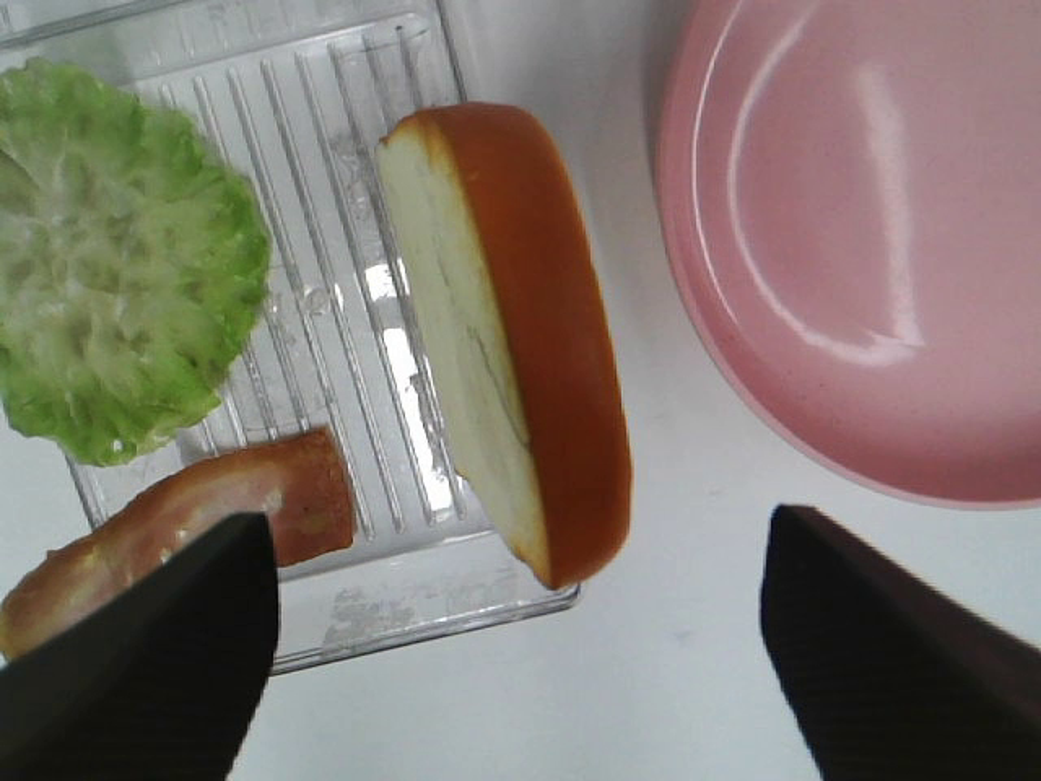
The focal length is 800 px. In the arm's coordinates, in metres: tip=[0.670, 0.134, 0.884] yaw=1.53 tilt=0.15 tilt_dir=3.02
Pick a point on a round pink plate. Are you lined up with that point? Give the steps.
Round pink plate: at (879, 228)
Spot straight below the gripper: (512, 496)
Gap right in the picture ≈ 0.119 m
Gap up in the picture ≈ 0.044 m
Picture right, in the arm's axes = (cos(yaw), sin(yaw)) = (cos(1.53), sin(1.53)) = (0.041, 0.999)
Picture up, in the arm's axes = (-sin(yaw), cos(yaw)) = (-0.999, 0.041)
Move = gap right × picture right + gap up × picture up = 0.119 × (0.041, 0.999) + 0.044 × (-0.999, 0.041) = (-0.039, 0.121) m
New position = tip + move = (0.670, 0.134) + (-0.039, 0.121) = (0.631, 0.255) m
Length of the move = √((-0.039)² + 0.121²) = 0.127 m
Lined up (within 0.02 m)? 0.127 ≥ 0.02, so no
